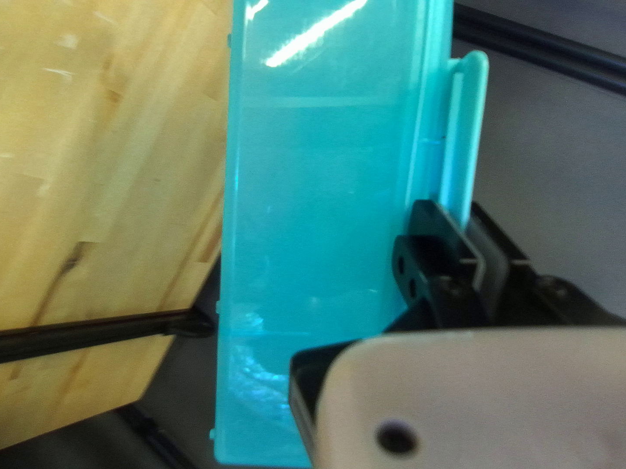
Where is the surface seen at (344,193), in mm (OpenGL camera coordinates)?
(11, 15, -170)

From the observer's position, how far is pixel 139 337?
0.559 meters

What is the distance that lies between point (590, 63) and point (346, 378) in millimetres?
728

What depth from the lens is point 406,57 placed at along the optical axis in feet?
0.535

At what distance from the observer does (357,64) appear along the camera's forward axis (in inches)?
6.40

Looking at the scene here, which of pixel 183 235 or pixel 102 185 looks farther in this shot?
pixel 183 235

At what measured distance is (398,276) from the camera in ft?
0.548

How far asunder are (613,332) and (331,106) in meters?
0.107

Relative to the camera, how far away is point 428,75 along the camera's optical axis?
16.4 centimetres

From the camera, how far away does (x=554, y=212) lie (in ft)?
2.232

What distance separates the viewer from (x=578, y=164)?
2.194 feet

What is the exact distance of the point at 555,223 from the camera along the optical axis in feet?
2.230

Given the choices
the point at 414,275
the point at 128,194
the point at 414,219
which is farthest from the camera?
the point at 128,194

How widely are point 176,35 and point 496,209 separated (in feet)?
1.723

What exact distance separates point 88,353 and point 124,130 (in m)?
0.265

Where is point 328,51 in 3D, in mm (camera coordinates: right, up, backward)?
(5, 64, -161)

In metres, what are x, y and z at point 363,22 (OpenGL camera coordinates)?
(0.017, 0.074, -0.160)

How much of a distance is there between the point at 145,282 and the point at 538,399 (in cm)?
49.2

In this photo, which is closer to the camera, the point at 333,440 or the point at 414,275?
the point at 333,440

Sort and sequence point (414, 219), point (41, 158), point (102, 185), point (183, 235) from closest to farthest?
point (414, 219) < point (41, 158) < point (102, 185) < point (183, 235)

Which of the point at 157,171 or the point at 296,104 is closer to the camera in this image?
the point at 296,104

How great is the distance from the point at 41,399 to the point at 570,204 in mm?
712

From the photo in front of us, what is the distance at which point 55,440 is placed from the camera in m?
0.675
